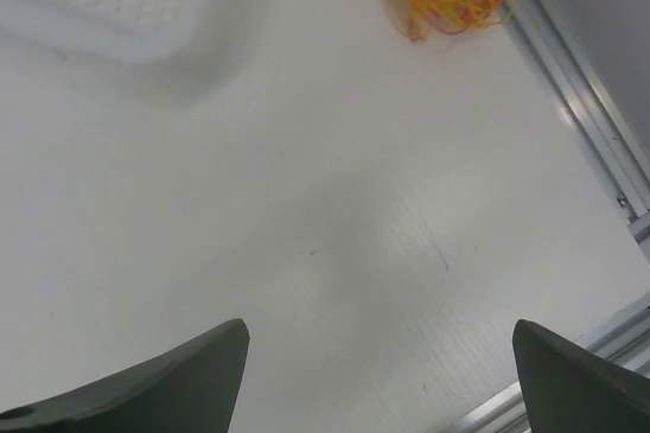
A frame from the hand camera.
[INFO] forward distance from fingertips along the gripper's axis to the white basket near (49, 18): 19.3 centimeters
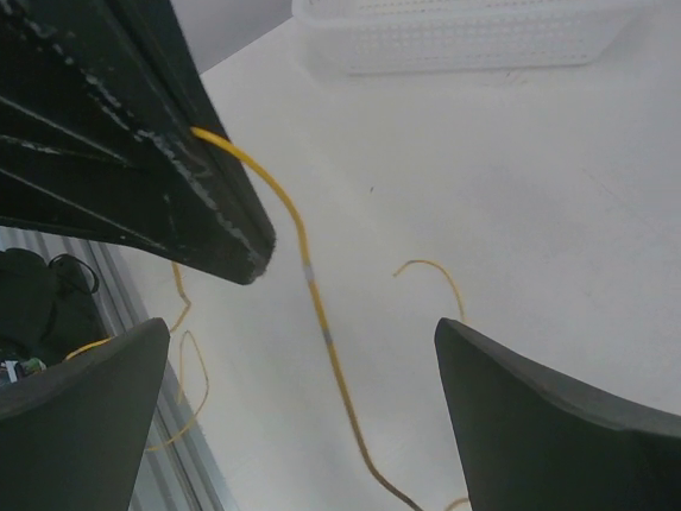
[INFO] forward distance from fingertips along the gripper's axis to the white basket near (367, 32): 41.5 centimeters
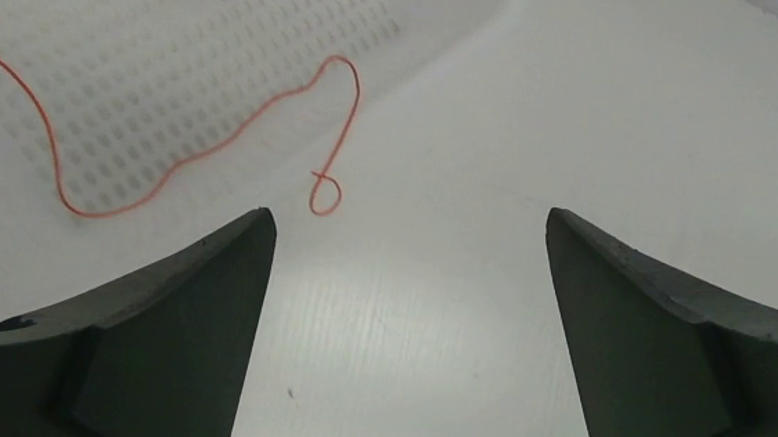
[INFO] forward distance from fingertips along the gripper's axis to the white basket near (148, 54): 19.6 centimeters
